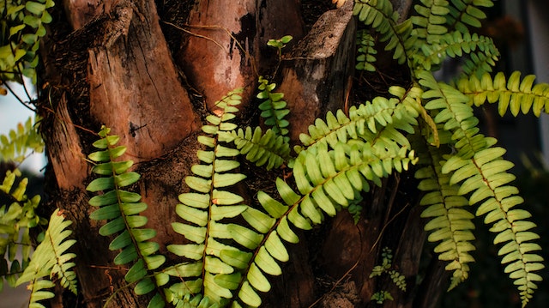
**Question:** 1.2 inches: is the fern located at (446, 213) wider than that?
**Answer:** Yep.

